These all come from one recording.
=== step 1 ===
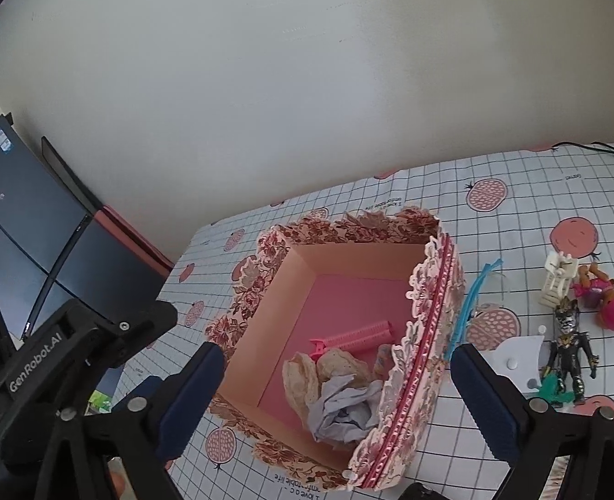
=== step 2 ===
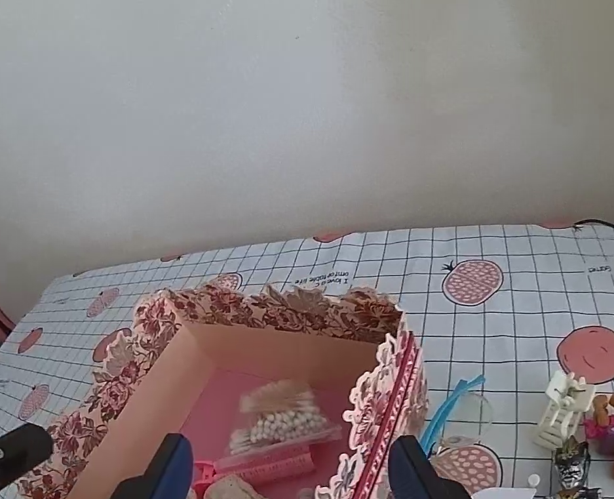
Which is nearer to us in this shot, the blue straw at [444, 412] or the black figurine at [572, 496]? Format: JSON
{"estimate": "black figurine"}
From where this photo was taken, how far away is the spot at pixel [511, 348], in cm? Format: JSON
{"estimate_cm": 33.2}
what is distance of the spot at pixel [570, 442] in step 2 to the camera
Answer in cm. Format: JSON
{"estimate_cm": 22.6}
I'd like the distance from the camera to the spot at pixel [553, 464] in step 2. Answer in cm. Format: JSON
{"estimate_cm": 23.0}
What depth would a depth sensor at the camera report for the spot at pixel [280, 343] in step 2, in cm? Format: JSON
{"estimate_cm": 34.7}
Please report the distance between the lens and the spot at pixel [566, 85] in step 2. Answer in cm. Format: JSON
{"estimate_cm": 41.3}
